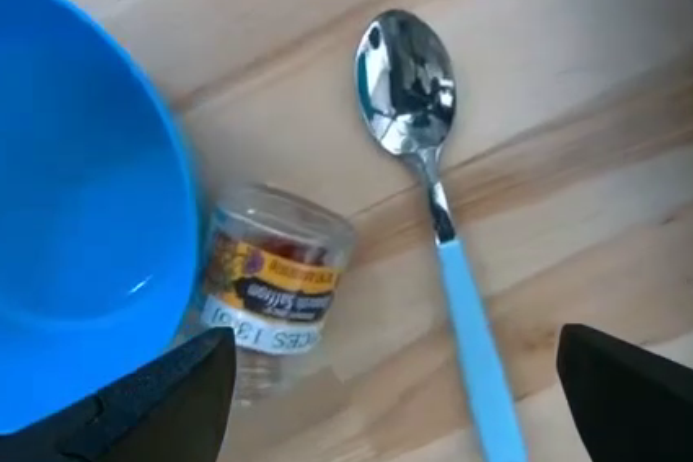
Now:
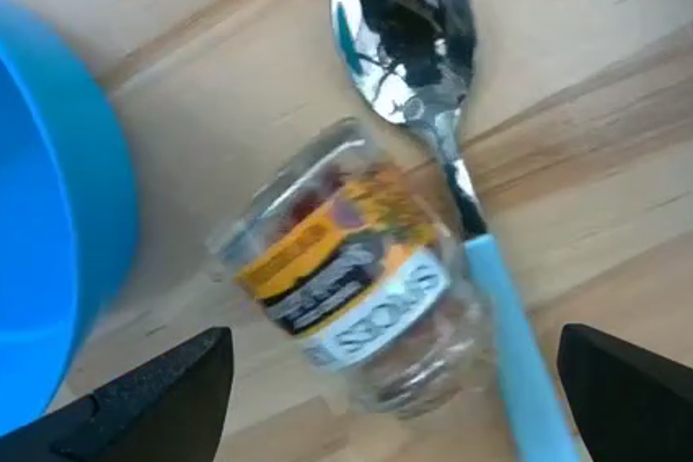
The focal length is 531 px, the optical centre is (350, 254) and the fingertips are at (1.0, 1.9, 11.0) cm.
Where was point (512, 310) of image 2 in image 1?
[470, 298]
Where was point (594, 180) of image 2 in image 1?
[538, 199]
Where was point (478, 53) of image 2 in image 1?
[458, 105]
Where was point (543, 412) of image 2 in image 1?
[491, 379]
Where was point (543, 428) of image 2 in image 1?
[491, 392]
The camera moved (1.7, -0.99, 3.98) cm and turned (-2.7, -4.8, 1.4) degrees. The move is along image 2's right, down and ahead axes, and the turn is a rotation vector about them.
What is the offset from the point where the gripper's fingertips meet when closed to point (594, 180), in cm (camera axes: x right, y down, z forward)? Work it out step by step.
Same point in image 1: (538, 199)
Lens distortion: small
Corrected for the turn = (538, 199) rotated by (2.7, 4.8, -1.4) degrees = (589, 166)
Shift in y = 166 − 180 = -14 px
Pixels from centre = 166 − 254 = -88 px
Depth = (focal length × move down − pixels from centre × move ahead) ÷ shift = (531 × (-0.99) − (-88) × 3.98) ÷ (-14) = (-525.69 − (-350.24)) ÷ (-14) = -175.45 ÷ (-14) = 12.5 cm
Right of the camera = (x − centre x) × depth ÷ focal length = (594 − 350) × 12.5 ÷ 531 = 5.7 cm
Down from the camera = (y − centre y) × depth ÷ focal length = (180 − 254) × 12.5 ÷ 531 = -1.7 cm
From the fingertips = (right, down, depth) − fingertips = (5.7, -1.7, 12.5) − (1.0, 1.9, 11.0) = (4.7, -3.6, 1.5) cm
If I closed now, would that point be between the fingertips? no
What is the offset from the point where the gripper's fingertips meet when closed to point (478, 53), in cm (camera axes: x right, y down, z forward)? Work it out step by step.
Same point in image 1: (458, 105)
Lens distortion: small
Corrected for the turn = (458, 105) rotated by (2.7, 4.8, -1.4) degrees = (503, 71)
Shift in x = 503 − 478 = 25 px
Pixels from centre = 503 − 350 = 153 px
Depth = (focal length × move right − pixels from centre × move ahead) ÷ shift = (531 × 1.7 − 153 × 3.98) ÷ 25 = (902.7 − 608.94) ÷ 25 = 293.76 ÷ 25 = 11.8 cm
Right of the camera = (x − centre x) × depth ÷ focal length = (478 − 350) × 11.8 ÷ 531 = 2.8 cm
Down from the camera = (y − centre y) × depth ÷ focal length = (53 − 254) × 11.8 ÷ 531 = -4.5 cm
From the fingertips = (right, down, depth) − fingertips = (2.8, -4.5, 11.8) − (1.0, 1.9, 11.0) = (1.8, -6.4, 0.8) cm
If I closed now, would that point be between the fingertips? no
